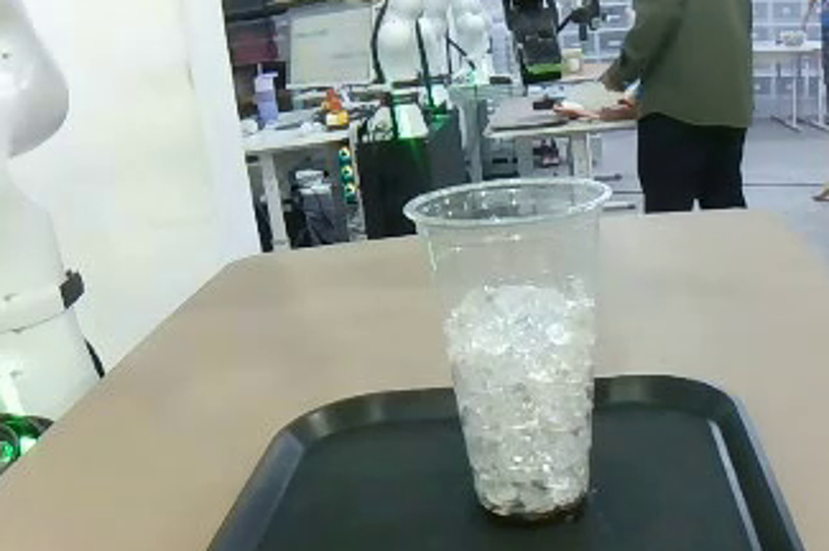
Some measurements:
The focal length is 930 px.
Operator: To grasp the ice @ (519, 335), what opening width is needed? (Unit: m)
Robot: 0.057 metres
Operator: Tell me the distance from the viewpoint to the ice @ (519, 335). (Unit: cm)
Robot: 37.5 centimetres
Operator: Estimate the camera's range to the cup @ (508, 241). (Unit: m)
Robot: 0.356 metres
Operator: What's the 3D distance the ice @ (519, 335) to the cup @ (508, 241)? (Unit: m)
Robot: 0.041 metres
